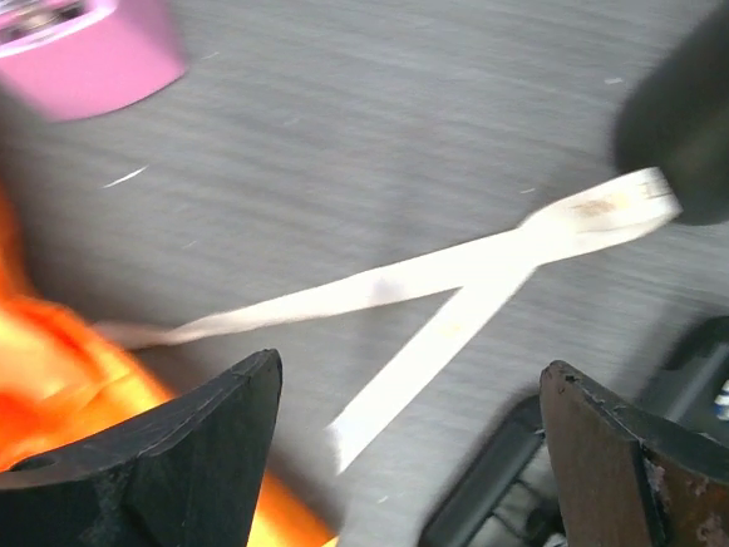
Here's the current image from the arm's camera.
- If the camera panned right, would the orange paper at (6,383)'s distance from the centre of the view grow?
- Yes.
- Should an alarm that triggers when the limp cream ribbon at (605,216) is right of the gripper in the camera view stay silent?
- No.
